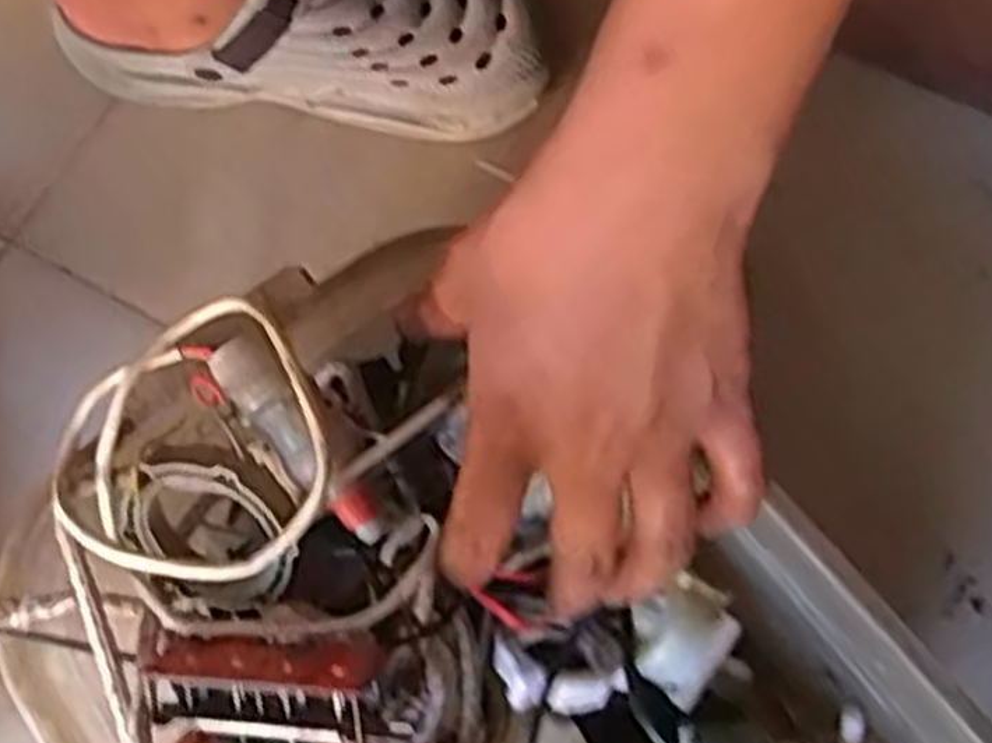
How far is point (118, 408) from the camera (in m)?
0.355
